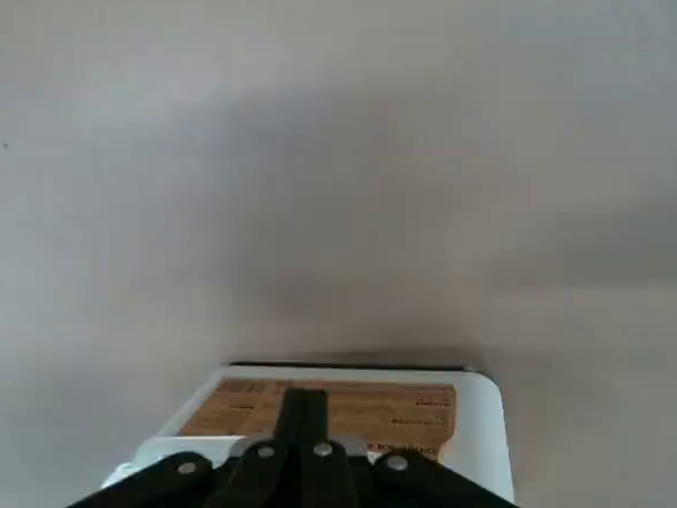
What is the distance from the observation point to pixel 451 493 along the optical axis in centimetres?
9.1

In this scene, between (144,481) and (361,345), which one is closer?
(144,481)

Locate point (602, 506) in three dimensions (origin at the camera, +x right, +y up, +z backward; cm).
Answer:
(17.3, -16.5, -29.5)

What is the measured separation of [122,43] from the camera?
10.19 inches

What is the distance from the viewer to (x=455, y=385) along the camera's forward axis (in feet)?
0.869

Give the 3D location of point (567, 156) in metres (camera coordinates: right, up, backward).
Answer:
(0.112, 0.048, -0.220)

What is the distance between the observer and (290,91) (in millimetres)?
243

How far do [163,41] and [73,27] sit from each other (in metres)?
0.061

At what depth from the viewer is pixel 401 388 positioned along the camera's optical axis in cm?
26.7

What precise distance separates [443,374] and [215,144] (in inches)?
7.74

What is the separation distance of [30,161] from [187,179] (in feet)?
0.412

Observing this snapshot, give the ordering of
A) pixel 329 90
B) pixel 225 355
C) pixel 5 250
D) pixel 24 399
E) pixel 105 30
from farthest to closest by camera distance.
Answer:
pixel 24 399, pixel 5 250, pixel 225 355, pixel 105 30, pixel 329 90

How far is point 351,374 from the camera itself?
0.948 feet

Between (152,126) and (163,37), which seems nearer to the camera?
(163,37)

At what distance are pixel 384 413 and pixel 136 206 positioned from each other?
0.683 ft

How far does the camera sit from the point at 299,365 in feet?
1.037

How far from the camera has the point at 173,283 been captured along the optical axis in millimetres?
318

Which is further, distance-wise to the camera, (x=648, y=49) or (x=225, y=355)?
(x=225, y=355)

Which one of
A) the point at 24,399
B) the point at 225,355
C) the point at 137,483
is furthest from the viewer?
the point at 24,399

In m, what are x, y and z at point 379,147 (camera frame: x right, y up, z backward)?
(0.022, 0.058, -0.242)

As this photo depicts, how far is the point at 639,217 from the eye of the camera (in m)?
0.222

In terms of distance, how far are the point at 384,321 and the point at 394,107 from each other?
0.423 ft

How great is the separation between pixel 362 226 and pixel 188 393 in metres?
0.207
